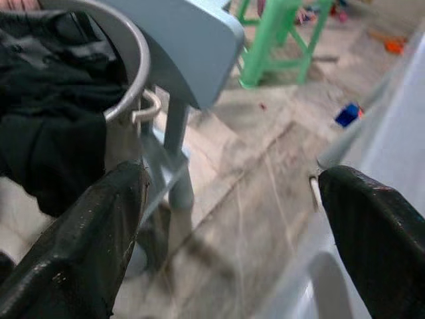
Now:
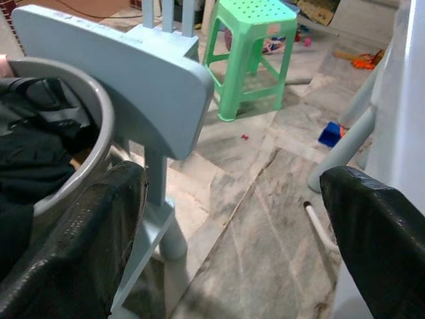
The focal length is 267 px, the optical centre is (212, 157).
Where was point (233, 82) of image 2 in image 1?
[260, 49]
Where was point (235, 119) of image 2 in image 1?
[256, 87]
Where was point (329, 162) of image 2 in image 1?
[340, 143]
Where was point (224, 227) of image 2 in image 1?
[230, 187]
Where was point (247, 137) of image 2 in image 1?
[265, 107]
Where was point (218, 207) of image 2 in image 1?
[227, 168]
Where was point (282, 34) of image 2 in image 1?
[318, 5]
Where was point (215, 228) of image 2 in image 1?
[222, 187]
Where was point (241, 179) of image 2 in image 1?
[253, 146]
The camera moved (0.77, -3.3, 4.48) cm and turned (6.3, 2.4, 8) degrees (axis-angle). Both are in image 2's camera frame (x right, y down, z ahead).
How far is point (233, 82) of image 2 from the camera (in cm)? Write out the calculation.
In image 1: (260, 49)
Lens distortion: small
With the camera's turn undone = (260, 49) rotated by (-6.3, -2.4, -8) degrees = (234, 78)
Parallax in y = 78 − 82 = -4 px, too small to triangulate
Depth by eye ≈ 110.5 cm
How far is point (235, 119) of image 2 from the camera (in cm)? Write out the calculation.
In image 1: (256, 87)
Lens distortion: small
With the camera's turn undone = (256, 87) rotated by (-6.3, -2.4, -8) degrees = (236, 113)
Parallax in y = 113 − 119 = -6 px, too small to triangulate
Depth by eye ≈ 125.5 cm
